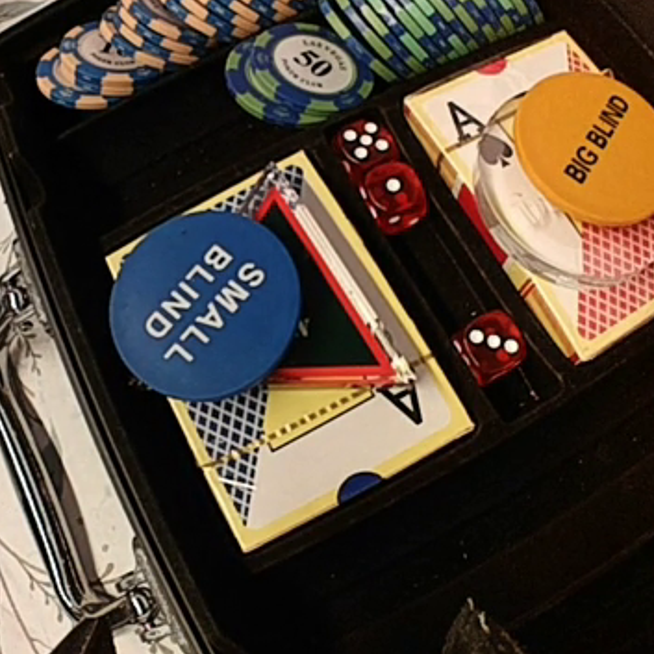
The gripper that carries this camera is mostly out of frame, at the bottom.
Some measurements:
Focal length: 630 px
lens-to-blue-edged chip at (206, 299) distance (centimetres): 15.2
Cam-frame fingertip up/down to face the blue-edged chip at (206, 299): up
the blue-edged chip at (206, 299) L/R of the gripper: left
